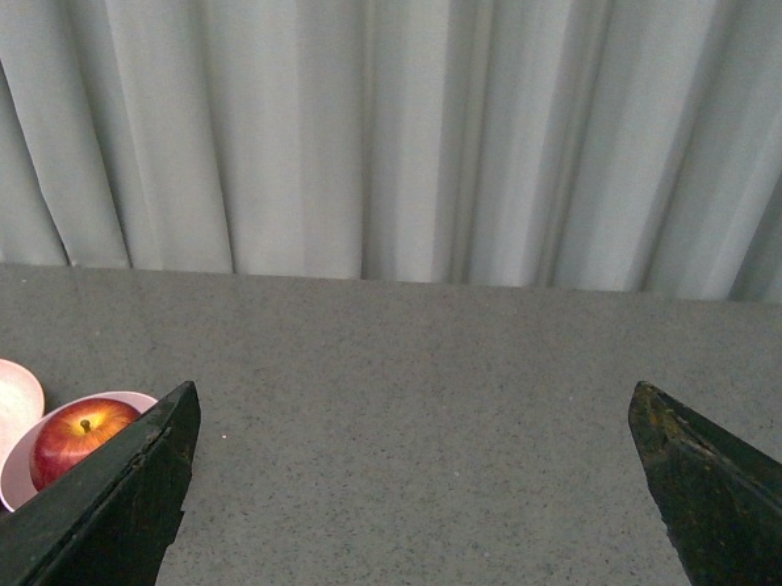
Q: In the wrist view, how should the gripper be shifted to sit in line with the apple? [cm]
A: left 20.9 centimeters, then down 21.3 centimeters
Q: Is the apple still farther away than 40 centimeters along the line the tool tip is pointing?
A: no
